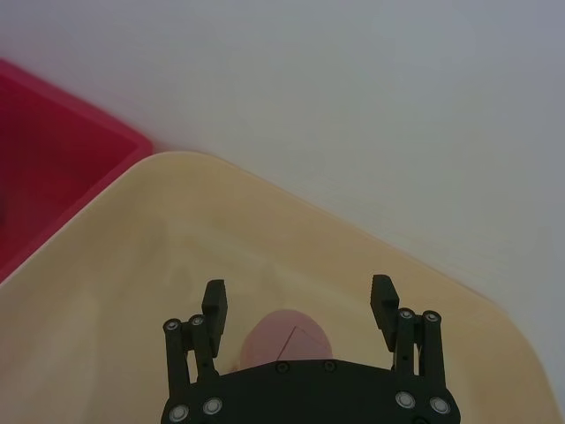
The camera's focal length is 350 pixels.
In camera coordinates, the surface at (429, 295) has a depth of 28.7 cm.
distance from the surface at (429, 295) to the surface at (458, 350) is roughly 6.9 cm
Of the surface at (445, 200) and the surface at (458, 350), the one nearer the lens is the surface at (445, 200).
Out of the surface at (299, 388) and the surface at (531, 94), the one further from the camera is the surface at (531, 94).
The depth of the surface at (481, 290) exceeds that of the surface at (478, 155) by 6.3 cm.
